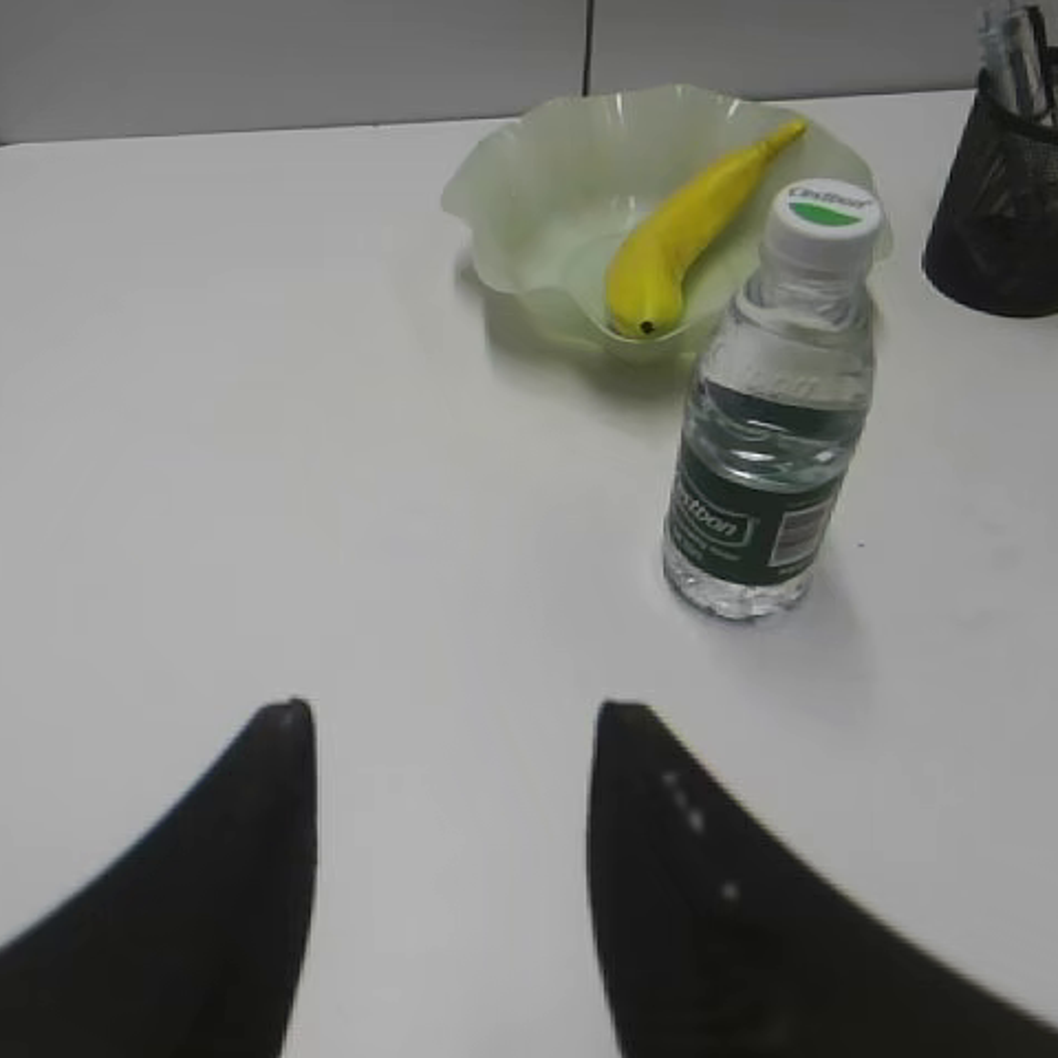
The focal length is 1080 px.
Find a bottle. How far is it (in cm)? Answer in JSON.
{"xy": [781, 395], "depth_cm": 34.4}
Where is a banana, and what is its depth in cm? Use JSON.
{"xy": [649, 270], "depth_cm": 48.8}
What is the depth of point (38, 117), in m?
0.69
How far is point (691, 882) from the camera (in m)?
0.08
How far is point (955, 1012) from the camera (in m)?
0.07
